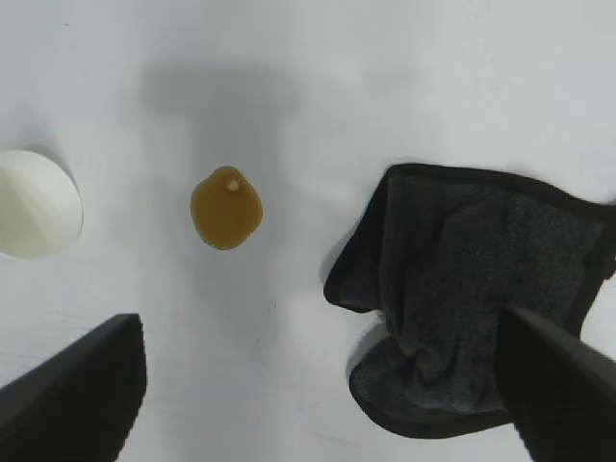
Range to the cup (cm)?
~32.0 cm.
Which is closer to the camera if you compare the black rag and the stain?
The black rag.
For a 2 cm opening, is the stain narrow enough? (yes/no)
No.
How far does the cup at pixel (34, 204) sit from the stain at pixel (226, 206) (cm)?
~13.8 cm.
